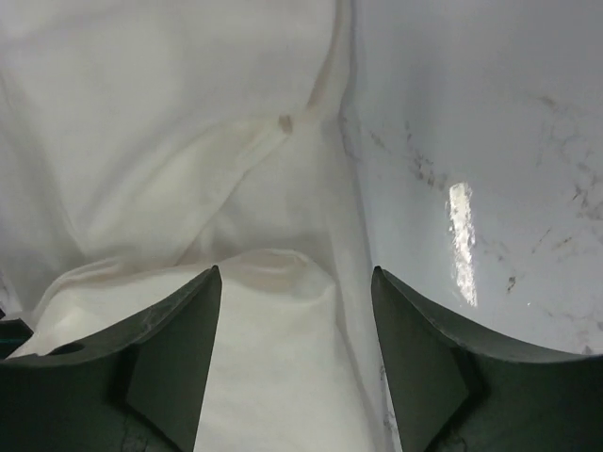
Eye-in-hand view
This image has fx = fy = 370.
pixel [81, 48] depth from viewpoint (cm): 20.7
farther from camera (pixel [437, 359] vs pixel [84, 172]): pixel [84, 172]
pixel [103, 221]-pixel [559, 39] closer to camera: pixel [559, 39]
